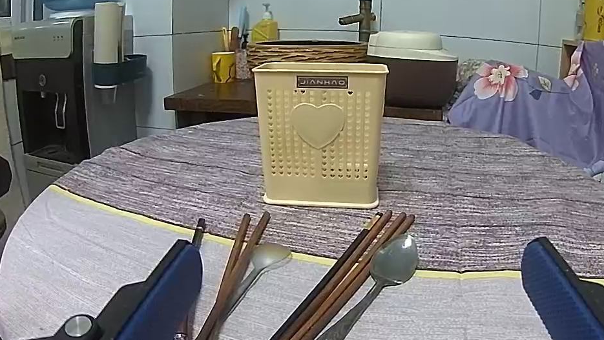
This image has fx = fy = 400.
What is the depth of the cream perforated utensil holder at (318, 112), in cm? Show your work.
True span ≈ 12.9 cm
Edges: (259, 133), (380, 136)
Span in the image = √((380 - 259)² + (136 - 133)²) = 121 px
Distance = focal length · true span / span in the image = 400 · 12.9 / 121 = 42.6 cm
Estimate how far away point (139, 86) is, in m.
1.132
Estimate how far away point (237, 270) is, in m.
0.310
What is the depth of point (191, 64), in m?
1.211
